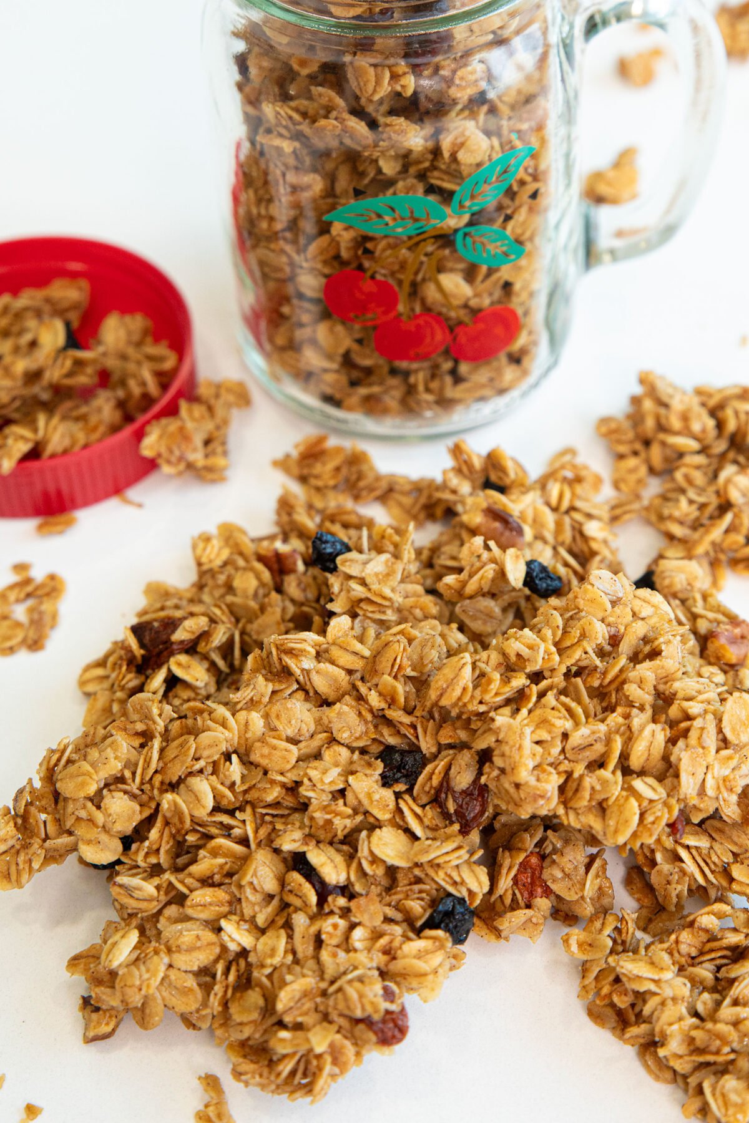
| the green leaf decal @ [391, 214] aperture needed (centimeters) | 0.8 |
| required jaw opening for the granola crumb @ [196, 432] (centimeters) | 1.6 |
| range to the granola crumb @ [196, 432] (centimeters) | 43.5 |
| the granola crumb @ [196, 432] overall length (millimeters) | 28 |
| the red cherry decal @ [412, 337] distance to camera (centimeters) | 40.7 |
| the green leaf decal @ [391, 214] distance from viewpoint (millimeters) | 384 |
